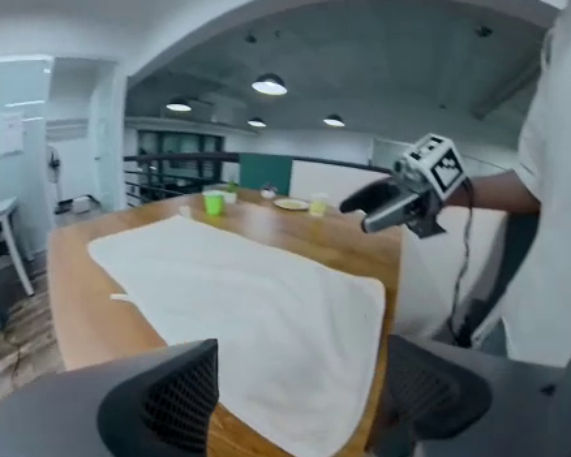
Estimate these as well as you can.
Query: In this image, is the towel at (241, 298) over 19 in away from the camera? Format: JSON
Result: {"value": false}
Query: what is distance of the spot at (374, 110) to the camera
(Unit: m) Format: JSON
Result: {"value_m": 4.857}
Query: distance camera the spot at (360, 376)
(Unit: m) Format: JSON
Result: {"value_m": 0.183}
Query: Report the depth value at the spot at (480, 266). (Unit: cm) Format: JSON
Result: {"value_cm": 63.7}
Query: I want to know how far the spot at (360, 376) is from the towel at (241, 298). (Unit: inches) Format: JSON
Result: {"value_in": 8.2}
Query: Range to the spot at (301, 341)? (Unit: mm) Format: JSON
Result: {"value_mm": 234}
